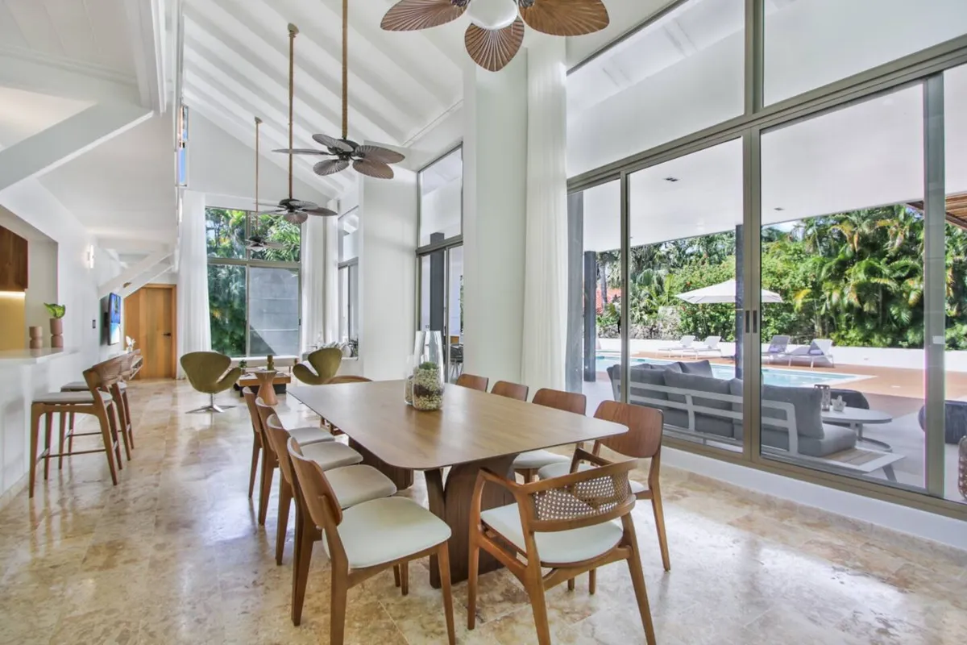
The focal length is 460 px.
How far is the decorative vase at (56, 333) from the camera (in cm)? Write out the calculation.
Opposite edges: (56, 318), (57, 348)
Actual span ≈ 27.9 cm
Apparent span = √((57 - 56)² + (348 - 318)²) = 30 px
Depth = focal length × actual span / apparent span = 460 × 27.9 / 30 = 427.8 cm
